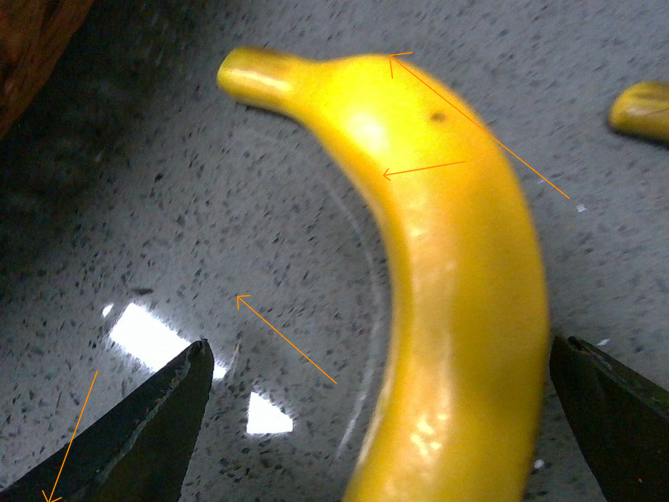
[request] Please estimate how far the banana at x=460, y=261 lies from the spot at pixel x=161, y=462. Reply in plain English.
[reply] The 3D distance between the banana at x=460, y=261 and the spot at pixel x=161, y=462 comes to 2.9 inches.
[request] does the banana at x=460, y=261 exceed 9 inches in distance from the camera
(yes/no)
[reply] no
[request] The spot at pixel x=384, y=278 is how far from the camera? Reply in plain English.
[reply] Looking through the camera, the spot at pixel x=384, y=278 is about 5.3 inches away.
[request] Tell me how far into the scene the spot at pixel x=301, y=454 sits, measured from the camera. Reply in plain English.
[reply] In camera coordinates, the spot at pixel x=301, y=454 has a depth of 4.9 inches.
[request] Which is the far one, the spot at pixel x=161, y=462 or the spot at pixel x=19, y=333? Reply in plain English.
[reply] When the spot at pixel x=161, y=462 and the spot at pixel x=19, y=333 are compared by camera distance, the farther is the spot at pixel x=19, y=333.
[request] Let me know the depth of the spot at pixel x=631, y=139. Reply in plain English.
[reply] The photo places the spot at pixel x=631, y=139 at a depth of 5.7 inches.
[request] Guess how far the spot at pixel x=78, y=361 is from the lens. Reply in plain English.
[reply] The distance between the lens and the spot at pixel x=78, y=361 is 4.9 inches.
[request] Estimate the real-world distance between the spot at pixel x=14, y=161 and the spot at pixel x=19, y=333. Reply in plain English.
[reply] Measured in 3D, the distance from the spot at pixel x=14, y=161 to the spot at pixel x=19, y=333 is 2.2 inches.
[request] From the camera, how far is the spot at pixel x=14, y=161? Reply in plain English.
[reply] The distance from the camera to the spot at pixel x=14, y=161 comes out to 5.3 inches.
